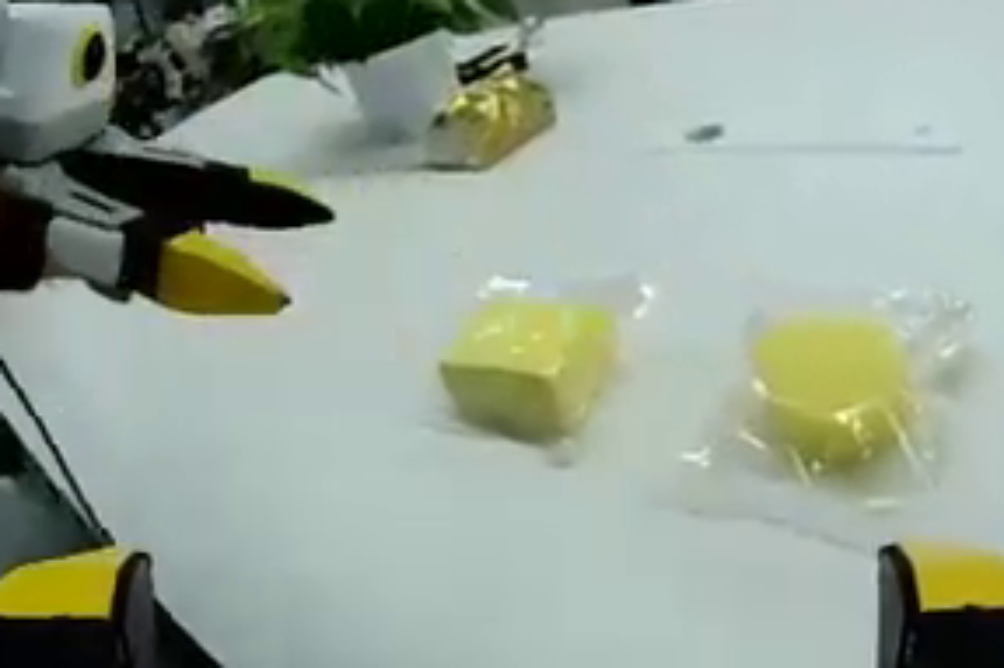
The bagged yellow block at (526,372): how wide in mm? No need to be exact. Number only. 96
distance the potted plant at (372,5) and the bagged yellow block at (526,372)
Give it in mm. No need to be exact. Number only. 648
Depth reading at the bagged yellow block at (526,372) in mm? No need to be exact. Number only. 388
